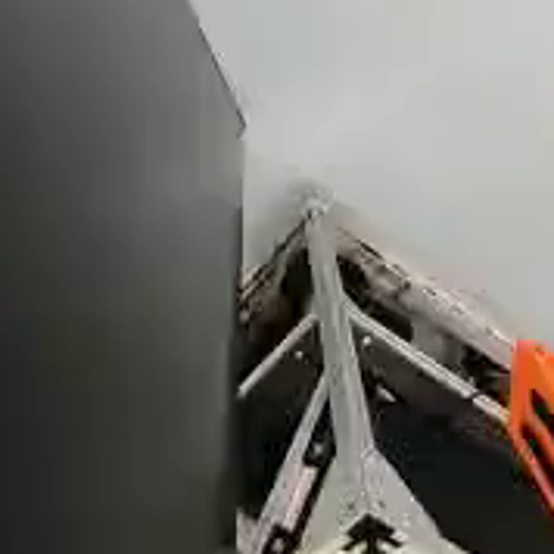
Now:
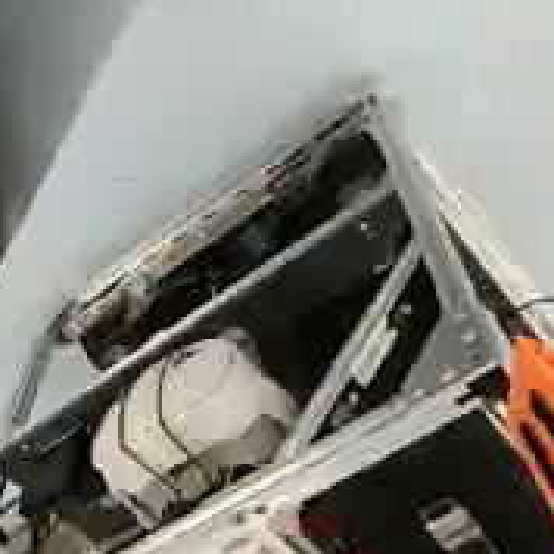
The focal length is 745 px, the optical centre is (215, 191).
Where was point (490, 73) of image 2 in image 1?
[427, 155]
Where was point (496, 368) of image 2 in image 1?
[366, 515]
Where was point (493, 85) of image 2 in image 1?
[434, 165]
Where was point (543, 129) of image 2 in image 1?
[495, 193]
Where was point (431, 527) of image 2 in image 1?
out of view
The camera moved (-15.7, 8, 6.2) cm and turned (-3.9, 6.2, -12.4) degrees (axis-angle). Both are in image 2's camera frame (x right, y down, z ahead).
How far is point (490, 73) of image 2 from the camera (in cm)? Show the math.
In image 1: (427, 155)
Lens distortion: small
Without the rotation = (427, 155) rotated by (3.9, -6.2, 12.4) degrees = (351, 143)
Shift in x = 351 - 490 = -139 px
Pixels from centre = 351 - 215 = 136 px
Depth = (focal length * move right - pixels from centre * move ahead) / shift = (745 * (-15.7) - 136 * 6.2) / (-139) = (-11696.5 - 843.2) / (-139) = -12539.7 / (-139) = 90.2 cm
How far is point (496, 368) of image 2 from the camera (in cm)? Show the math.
In image 1: (366, 515)
Lens distortion: small
Without the rotation = (366, 515) rotated by (3.9, -6.2, 12.4) degrees = (217, 469)
Shift in x = 217 - 496 = -279 px
Pixels from centre = 217 - 215 = 2 px
Depth = (focal length * move right - pixels from centre * move ahead) / shift = (745 * (-15.7) - 2 * 6.2) / (-279) = (-11696.5 - 12.4) / (-279) = -11708.9 / (-279) = 42.0 cm
